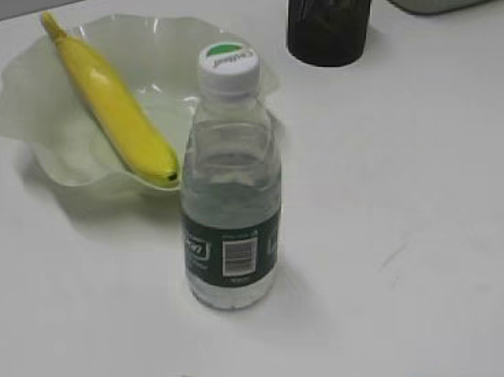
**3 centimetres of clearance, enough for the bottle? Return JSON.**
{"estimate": false}

